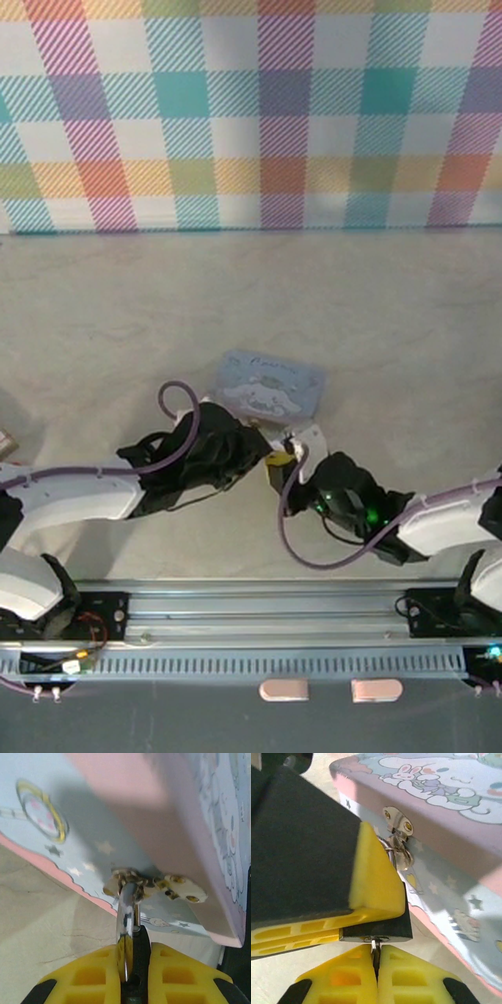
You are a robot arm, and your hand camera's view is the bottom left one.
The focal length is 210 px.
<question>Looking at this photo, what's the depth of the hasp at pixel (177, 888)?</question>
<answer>Somewhere near 3 inches.</answer>
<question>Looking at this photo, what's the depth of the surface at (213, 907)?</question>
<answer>Somewhere near 3 inches.</answer>
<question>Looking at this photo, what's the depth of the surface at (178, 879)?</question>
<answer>Somewhere near 3 inches.</answer>
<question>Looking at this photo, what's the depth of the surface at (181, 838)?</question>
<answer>Somewhere near 2 inches.</answer>
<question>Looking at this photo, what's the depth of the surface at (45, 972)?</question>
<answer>Somewhere near 5 inches.</answer>
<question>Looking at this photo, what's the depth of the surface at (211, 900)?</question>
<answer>Somewhere near 3 inches.</answer>
